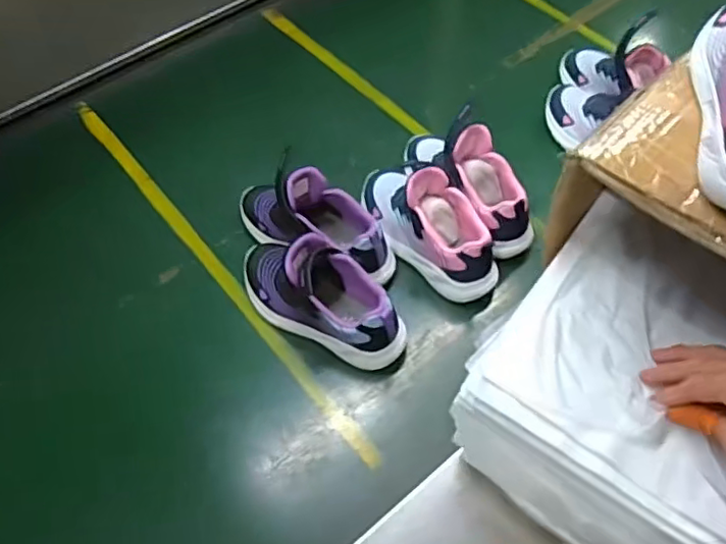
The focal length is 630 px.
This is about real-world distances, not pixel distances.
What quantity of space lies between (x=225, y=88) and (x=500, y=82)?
1.498ft

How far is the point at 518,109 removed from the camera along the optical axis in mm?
950

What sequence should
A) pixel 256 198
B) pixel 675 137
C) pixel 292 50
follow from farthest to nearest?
pixel 292 50 > pixel 256 198 > pixel 675 137

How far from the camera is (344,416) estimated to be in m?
0.65

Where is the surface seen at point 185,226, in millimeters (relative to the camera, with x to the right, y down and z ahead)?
(-226, -58, 795)

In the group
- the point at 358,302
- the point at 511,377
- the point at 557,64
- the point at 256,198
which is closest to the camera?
the point at 511,377

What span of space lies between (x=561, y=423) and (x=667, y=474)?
3.13 inches

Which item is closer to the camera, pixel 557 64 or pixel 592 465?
pixel 592 465

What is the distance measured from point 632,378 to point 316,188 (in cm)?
38.9

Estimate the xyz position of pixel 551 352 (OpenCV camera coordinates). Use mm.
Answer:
(149, 64, 497)

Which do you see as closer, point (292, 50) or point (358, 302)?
point (358, 302)

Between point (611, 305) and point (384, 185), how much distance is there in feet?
1.11

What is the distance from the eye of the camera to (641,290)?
0.52m

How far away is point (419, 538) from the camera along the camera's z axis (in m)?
0.57

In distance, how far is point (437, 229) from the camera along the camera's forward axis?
2.327 ft

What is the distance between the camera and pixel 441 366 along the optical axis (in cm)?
68.0

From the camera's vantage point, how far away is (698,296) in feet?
1.70

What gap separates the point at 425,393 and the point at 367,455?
95mm

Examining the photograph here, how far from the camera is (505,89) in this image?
37.18 inches

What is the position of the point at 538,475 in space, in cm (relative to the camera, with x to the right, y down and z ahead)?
(14.0, 16.2, 49.8)

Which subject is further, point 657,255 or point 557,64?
point 557,64

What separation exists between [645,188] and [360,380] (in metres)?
0.36

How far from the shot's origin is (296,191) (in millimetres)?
694
